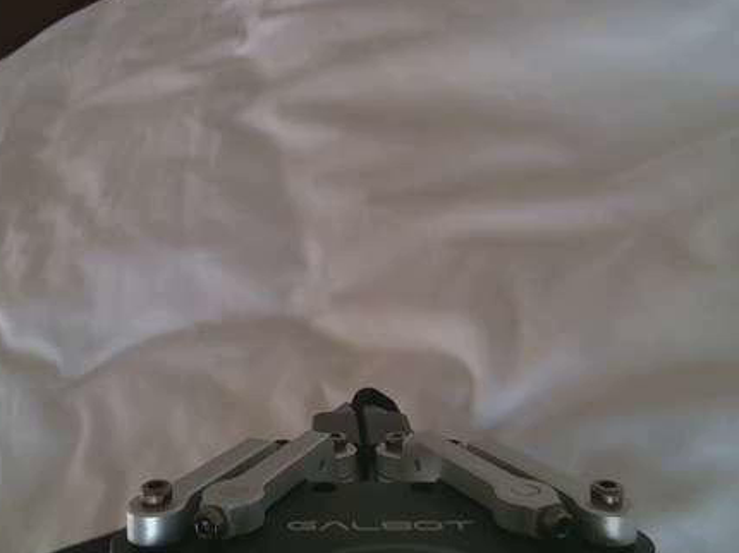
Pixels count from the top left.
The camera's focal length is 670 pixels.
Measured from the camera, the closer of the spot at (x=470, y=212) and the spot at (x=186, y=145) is the spot at (x=470, y=212).
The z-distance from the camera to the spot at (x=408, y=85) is 16.3 inches.
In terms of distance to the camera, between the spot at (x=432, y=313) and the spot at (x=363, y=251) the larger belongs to the spot at (x=363, y=251).
